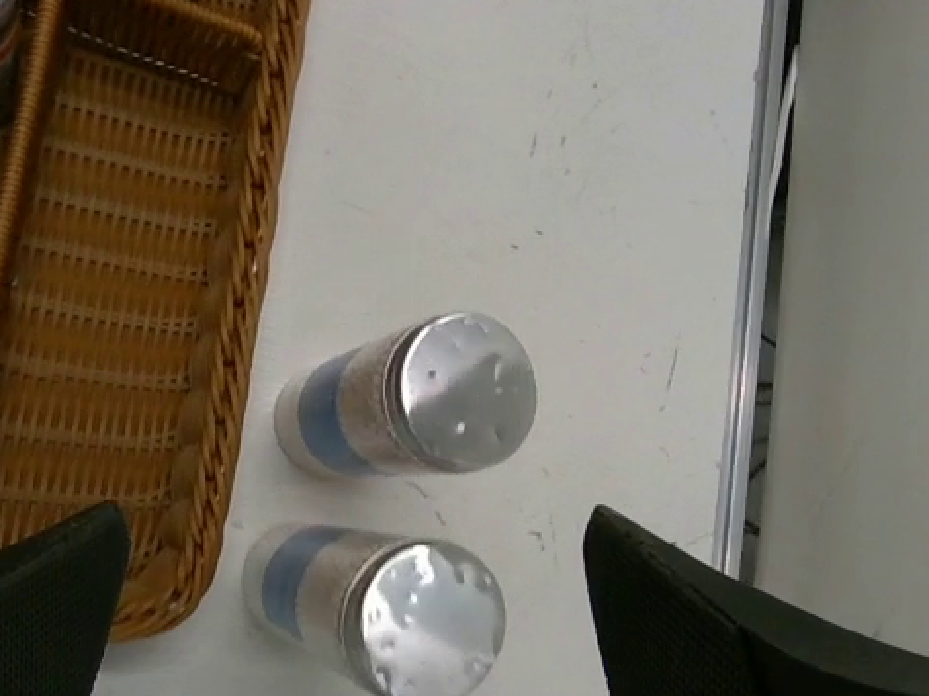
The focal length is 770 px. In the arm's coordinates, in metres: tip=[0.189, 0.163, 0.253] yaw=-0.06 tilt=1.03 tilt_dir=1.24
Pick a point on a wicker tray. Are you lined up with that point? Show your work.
Wicker tray: at (243, 347)
Going straight down, the gripper lands at: (190, 512)
Error right in the image ≈ 0.020 m
Error up in the image ≈ 0.070 m
Image right, in the arm's axes = (cos(yaw), sin(yaw)) = (cos(-0.06), sin(-0.06)) = (0.998, -0.060)
Image up, in the arm's axes = (-sin(yaw), cos(yaw)) = (0.060, 0.998)
Move = error right × image right + error up × image up = 0.020 × (0.998, -0.060) + 0.070 × (0.060, 0.998) = (0.024, 0.069) m
New position = tip + move = (0.189, 0.163) + (0.024, 0.069) = (0.213, 0.232) m
Distance to move = √(0.024² + 0.069²) = 0.073 m
Lined up (within 0.02 m)? 0.073 ≥ 0.02, so no
